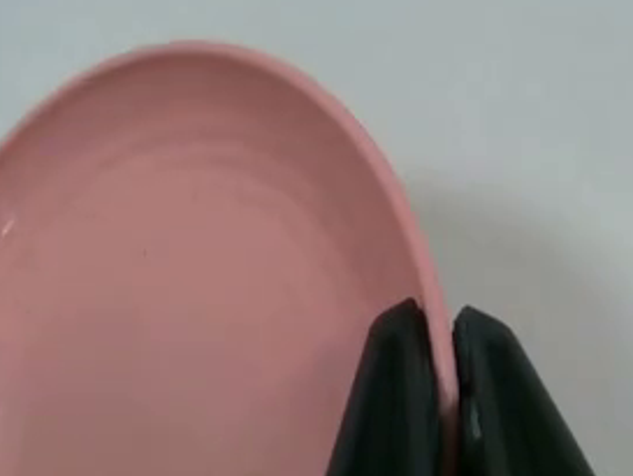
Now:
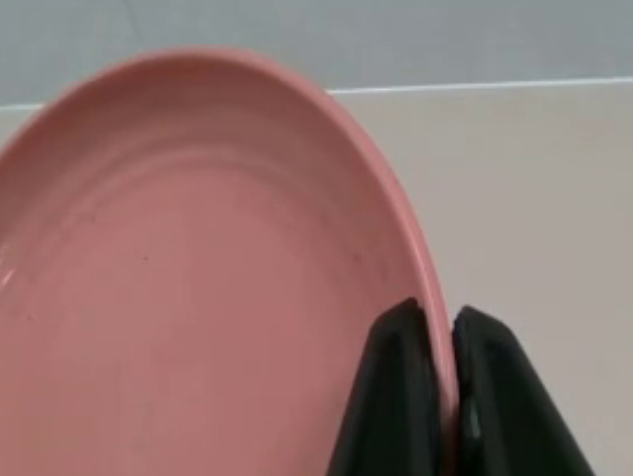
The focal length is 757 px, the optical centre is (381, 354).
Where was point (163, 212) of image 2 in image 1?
moved
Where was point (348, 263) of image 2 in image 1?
moved
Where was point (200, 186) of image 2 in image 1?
moved
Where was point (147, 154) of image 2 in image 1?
moved
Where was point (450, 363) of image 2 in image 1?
on the gripper
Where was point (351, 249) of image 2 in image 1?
moved
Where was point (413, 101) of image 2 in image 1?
out of view
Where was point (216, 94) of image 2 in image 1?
moved
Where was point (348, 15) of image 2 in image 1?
out of view
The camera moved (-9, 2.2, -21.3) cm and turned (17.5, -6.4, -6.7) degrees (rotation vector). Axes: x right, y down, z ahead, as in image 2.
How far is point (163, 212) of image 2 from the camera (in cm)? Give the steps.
Same point in image 1: it moved, so can't triangulate
Estimated depth ≈ 16.6 cm
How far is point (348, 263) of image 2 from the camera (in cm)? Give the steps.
Same point in image 1: it moved, so can't triangulate
Estimated depth ≈ 13.9 cm
